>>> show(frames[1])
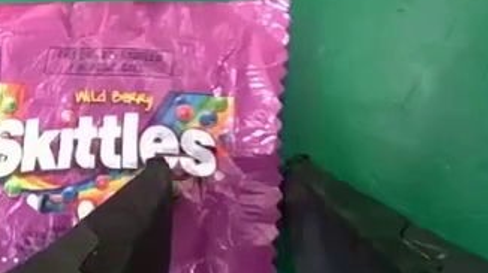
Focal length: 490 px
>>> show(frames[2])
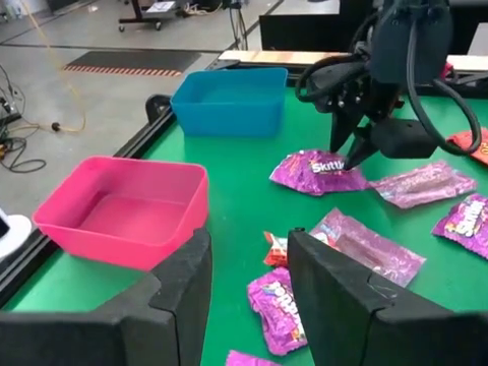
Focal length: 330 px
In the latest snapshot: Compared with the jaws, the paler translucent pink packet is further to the right in the image.
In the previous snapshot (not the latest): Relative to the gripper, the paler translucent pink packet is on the left.
